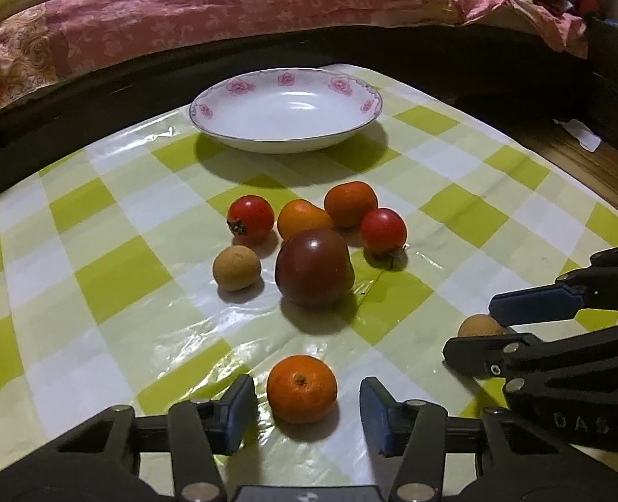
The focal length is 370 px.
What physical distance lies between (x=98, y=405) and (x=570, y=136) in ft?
4.758

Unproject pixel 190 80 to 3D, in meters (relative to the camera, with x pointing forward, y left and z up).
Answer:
(0.375, 0.135, 0.201)

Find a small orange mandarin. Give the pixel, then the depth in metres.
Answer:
(301, 389), 0.138 metres

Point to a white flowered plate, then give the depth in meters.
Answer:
(286,105), 0.373 meters

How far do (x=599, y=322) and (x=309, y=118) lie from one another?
1.022 feet

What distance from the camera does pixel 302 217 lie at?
21.7 cm

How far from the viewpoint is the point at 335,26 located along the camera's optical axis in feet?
1.467

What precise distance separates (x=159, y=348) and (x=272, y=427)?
7.4 centimetres

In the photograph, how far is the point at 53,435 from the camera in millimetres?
133

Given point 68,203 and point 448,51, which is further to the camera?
point 448,51

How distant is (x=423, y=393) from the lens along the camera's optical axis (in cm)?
15.9

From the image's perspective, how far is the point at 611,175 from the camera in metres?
0.856

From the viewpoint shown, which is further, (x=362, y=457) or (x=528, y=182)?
(x=528, y=182)

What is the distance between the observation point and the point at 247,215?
0.716 feet

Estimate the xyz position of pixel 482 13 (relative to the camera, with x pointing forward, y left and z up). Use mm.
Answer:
(545, -333, 477)

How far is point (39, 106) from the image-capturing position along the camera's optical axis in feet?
0.974

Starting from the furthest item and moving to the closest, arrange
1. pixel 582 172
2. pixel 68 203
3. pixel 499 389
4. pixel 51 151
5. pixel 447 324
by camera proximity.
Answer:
pixel 582 172, pixel 51 151, pixel 68 203, pixel 447 324, pixel 499 389

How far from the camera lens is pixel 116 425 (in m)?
0.076

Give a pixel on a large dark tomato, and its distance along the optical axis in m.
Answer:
(314, 267), 0.178 m

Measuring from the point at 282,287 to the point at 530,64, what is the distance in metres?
1.040
